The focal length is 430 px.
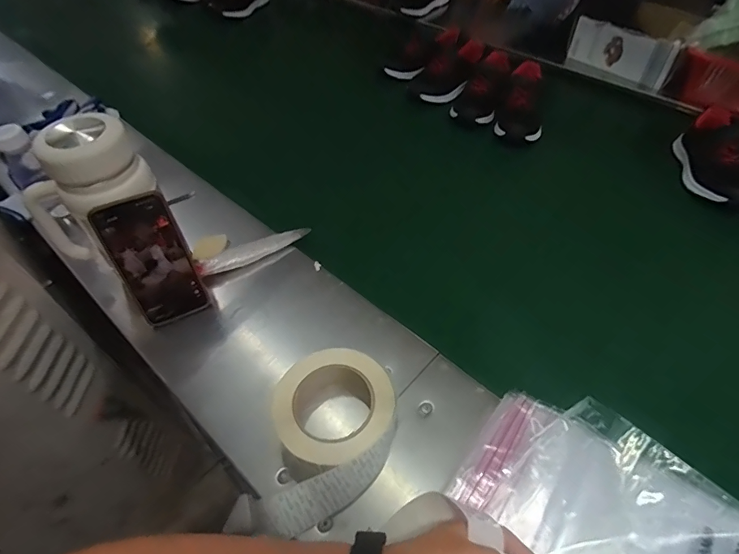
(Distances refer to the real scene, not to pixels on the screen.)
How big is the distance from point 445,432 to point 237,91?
94.5cm

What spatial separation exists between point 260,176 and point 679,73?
92.7 cm

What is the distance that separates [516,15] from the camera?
45.69 inches

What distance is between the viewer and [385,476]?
0.418 metres

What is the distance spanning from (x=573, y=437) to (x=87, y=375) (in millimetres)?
679

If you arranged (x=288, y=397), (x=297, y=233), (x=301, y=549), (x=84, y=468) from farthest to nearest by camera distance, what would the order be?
(x=84, y=468)
(x=297, y=233)
(x=288, y=397)
(x=301, y=549)

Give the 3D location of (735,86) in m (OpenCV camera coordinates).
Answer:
(0.689, -0.358, 0.800)

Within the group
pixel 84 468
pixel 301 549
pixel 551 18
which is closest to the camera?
pixel 301 549

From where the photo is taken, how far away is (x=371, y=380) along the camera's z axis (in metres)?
0.440

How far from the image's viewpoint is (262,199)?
1.088 m

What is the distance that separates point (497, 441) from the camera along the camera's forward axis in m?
0.403

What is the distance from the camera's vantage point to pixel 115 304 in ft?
1.996

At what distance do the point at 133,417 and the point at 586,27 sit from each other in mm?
1215

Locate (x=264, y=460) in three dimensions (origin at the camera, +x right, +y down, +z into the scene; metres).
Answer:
(-0.106, 0.185, 0.428)

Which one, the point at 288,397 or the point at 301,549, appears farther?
the point at 288,397

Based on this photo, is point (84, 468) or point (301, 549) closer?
point (301, 549)

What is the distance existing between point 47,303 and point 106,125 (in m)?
0.300

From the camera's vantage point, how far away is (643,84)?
903mm

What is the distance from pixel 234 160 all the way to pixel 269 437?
785 mm

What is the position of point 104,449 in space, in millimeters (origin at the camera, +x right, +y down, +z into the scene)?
(-440, 287, 708)

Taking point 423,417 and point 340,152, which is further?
point 340,152

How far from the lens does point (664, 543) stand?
13.51 inches

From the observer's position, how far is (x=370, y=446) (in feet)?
1.295
